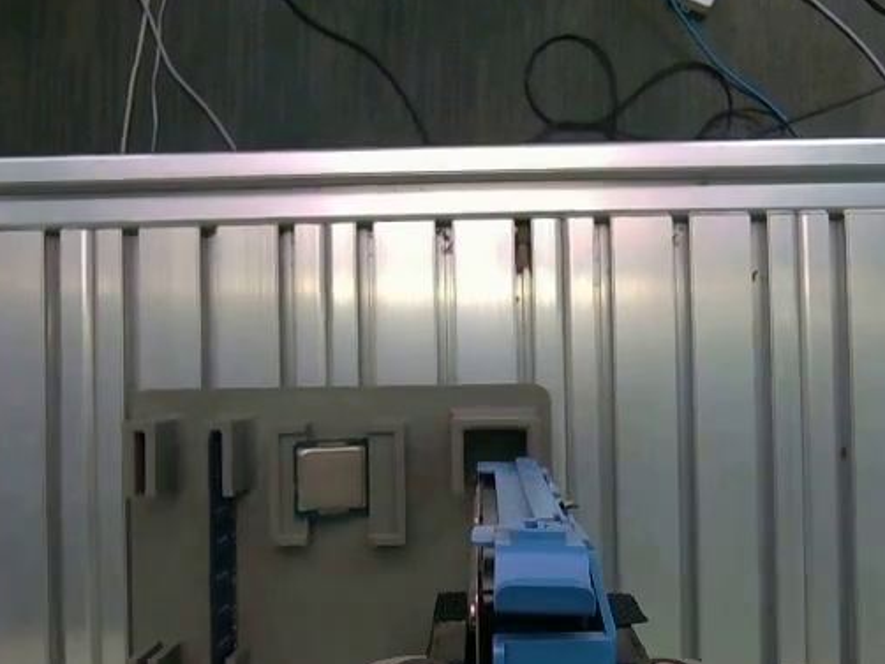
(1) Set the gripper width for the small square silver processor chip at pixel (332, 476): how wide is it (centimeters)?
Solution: 3.2 cm.
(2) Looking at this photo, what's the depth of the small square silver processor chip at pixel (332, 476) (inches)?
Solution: 13.1 in.
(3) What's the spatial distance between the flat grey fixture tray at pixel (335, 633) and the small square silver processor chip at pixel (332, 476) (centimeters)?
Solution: 7.9 cm.
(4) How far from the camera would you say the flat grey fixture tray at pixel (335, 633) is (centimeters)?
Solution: 34.1 cm.
